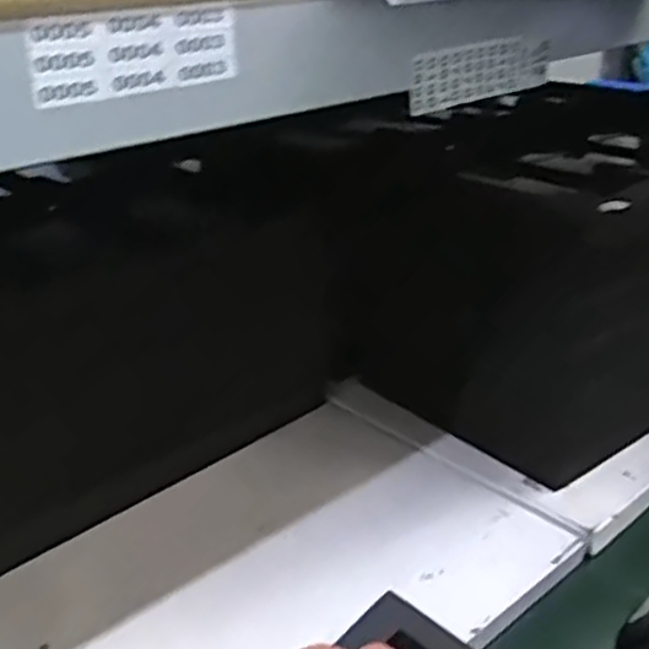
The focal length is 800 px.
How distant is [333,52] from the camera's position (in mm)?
365

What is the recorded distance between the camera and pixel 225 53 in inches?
12.81

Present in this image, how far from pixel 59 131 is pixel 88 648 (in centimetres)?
35.4

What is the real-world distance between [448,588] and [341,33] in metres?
0.378

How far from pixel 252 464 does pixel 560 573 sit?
25.0cm

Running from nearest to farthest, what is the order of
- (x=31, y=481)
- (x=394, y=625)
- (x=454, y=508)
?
1. (x=394, y=625)
2. (x=31, y=481)
3. (x=454, y=508)

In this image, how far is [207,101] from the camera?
0.326 metres

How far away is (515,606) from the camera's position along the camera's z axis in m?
0.545

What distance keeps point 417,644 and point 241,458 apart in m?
0.254

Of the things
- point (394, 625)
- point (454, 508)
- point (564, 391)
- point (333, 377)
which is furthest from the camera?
point (333, 377)

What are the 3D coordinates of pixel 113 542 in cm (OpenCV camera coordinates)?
(-15.6, 16.1, 58.0)

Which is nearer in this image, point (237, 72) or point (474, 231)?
point (237, 72)

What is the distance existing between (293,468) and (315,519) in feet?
0.269

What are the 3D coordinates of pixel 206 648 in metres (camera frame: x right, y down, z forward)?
(-0.075, 0.201, 0.499)

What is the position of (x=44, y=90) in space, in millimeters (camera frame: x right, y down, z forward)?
(-100, -84, 272)

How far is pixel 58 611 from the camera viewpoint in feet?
1.712

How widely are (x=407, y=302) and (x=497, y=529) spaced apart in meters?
0.209

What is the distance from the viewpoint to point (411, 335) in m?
0.750

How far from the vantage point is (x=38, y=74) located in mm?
269

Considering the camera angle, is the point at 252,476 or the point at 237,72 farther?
the point at 252,476

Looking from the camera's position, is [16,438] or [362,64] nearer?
[362,64]

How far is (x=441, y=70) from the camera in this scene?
42.7 centimetres

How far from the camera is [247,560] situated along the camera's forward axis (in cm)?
57.2
